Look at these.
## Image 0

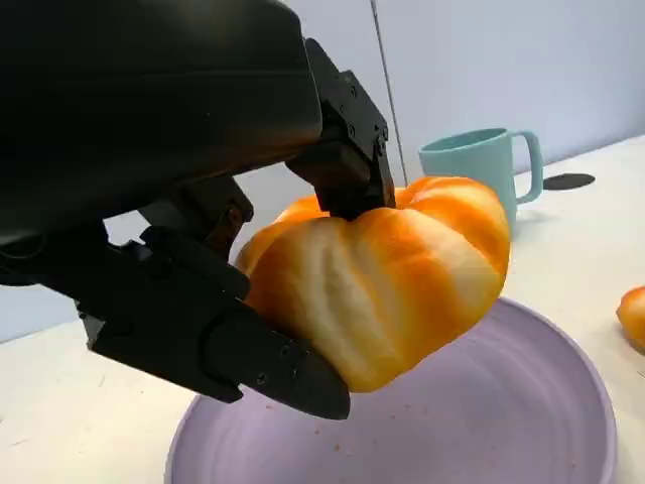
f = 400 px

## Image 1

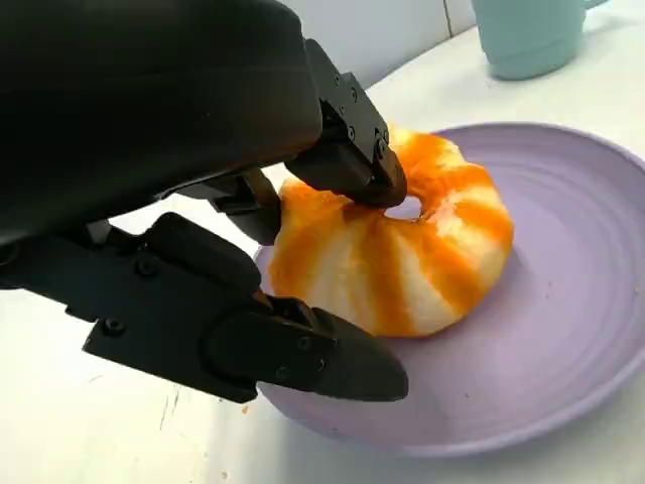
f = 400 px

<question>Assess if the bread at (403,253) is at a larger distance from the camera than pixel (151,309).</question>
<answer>Yep.</answer>
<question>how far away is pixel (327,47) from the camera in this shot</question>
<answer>Around 0.420 meters.</answer>
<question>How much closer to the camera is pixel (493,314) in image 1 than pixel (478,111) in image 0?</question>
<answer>0.302 meters.</answer>
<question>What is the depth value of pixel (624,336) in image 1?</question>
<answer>Around 0.136 meters.</answer>
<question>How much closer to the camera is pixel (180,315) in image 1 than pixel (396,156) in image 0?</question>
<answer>0.392 meters.</answer>
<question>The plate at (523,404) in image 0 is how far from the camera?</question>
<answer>Around 0.186 meters.</answer>
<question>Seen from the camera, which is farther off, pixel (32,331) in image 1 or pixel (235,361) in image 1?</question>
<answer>Pixel (32,331) in image 1.</answer>
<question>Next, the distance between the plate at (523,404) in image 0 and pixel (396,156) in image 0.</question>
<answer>Around 0.341 meters.</answer>
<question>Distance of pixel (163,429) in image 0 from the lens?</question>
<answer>Around 0.244 meters.</answer>
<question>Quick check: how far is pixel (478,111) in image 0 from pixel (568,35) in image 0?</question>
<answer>Around 0.133 meters.</answer>
